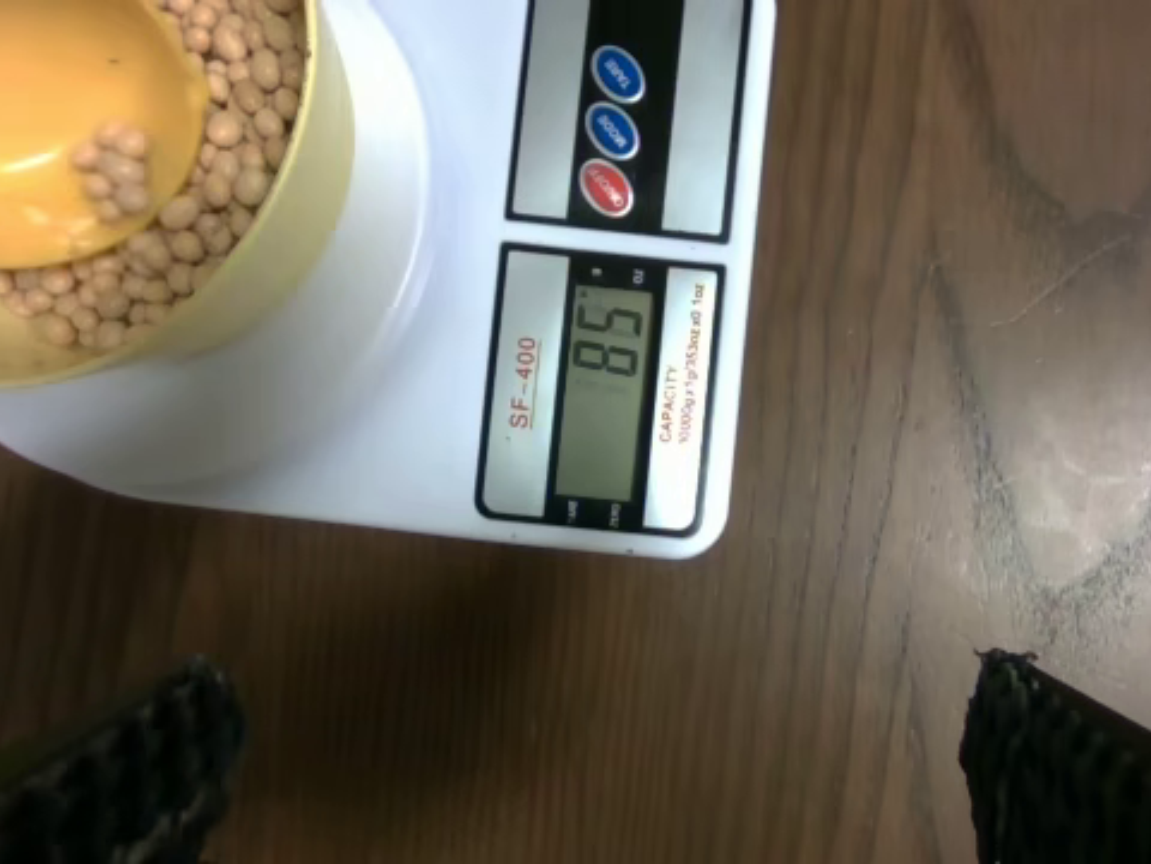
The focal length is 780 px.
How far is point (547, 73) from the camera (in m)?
0.200
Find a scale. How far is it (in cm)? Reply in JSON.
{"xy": [478, 394], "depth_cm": 19.5}
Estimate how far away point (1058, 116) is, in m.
0.203
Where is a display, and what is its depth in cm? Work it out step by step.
Pixel: (612, 327)
Edges: (591, 497), (617, 290)
Apparent size = sqrt((617 - 591)^2 + (497 - 290)^2) = 209 px
Physical size: about 5.2 cm
Depth = focal length * physical size / apparent size = 780 * 5.2 / 209 = 19.4 cm
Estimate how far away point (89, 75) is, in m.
0.170
